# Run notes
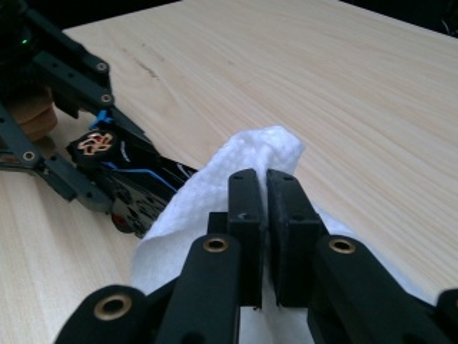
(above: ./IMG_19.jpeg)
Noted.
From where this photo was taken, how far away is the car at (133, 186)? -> 5.7 inches
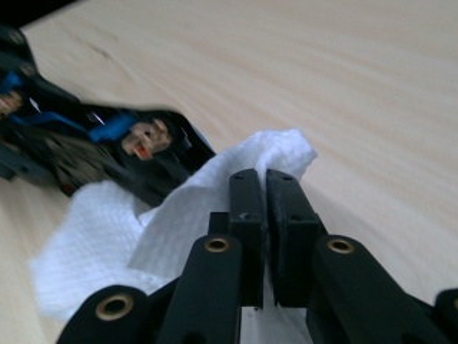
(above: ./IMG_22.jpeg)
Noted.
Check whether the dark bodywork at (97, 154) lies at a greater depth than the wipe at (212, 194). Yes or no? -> yes
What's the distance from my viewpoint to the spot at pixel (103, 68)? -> 11.5 inches
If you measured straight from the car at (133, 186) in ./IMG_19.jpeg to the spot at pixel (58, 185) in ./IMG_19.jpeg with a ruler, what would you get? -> 2.0 inches
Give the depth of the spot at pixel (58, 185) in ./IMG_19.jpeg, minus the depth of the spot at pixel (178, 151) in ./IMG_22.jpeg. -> 1.5 inches
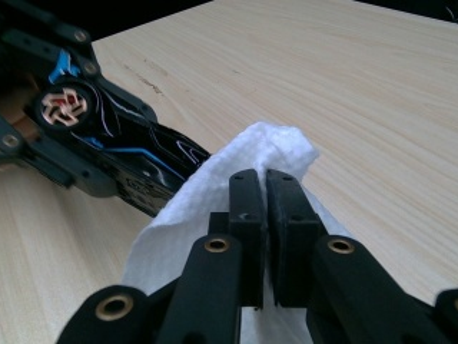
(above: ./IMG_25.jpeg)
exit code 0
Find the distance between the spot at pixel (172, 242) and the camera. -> 4.3 inches
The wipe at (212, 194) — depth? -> 4.4 inches
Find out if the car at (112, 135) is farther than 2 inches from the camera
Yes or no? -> yes
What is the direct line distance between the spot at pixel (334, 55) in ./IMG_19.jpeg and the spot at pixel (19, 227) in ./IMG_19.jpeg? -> 13.5 inches
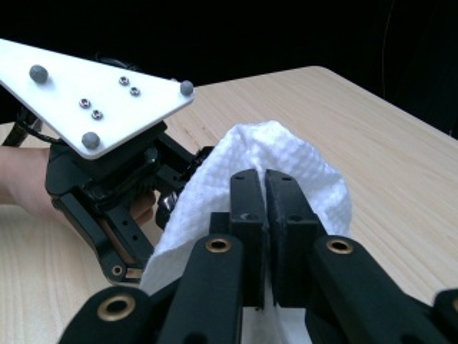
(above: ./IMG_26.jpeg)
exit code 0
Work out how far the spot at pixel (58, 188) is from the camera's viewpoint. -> 6.4 inches
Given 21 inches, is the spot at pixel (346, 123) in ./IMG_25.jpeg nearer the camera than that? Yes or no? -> yes
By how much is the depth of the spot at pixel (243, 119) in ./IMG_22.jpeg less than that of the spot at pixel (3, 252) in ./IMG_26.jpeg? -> 2.3 inches
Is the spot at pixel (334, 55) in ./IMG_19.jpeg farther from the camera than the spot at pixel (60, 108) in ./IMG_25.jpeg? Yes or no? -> yes
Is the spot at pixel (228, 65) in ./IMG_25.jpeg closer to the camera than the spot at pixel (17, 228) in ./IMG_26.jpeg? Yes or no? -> no
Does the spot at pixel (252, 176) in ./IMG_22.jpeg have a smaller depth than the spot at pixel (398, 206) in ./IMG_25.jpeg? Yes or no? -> yes
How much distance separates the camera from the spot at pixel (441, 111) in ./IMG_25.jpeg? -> 10.0 inches
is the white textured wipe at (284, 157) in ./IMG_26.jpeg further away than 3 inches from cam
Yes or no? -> yes
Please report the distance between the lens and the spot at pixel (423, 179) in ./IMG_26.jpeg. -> 14.3 inches
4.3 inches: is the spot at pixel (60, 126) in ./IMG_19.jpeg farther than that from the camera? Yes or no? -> yes
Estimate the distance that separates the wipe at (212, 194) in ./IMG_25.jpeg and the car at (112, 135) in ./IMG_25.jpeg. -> 2.4 inches
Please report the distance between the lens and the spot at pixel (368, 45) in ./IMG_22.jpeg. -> 9.0 inches
